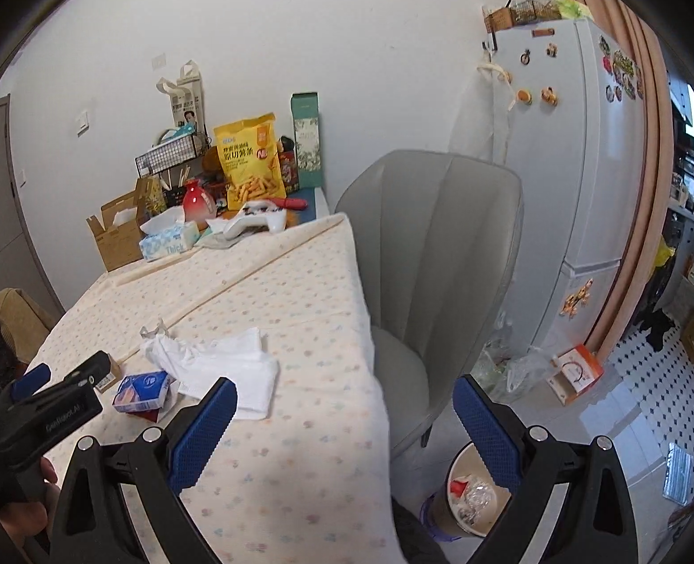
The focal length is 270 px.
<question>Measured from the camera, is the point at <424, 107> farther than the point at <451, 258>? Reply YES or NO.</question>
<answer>YES</answer>
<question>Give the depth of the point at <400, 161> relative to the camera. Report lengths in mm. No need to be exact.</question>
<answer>618 millimetres</answer>
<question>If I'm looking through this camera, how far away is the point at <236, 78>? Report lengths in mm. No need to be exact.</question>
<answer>736 millimetres</answer>
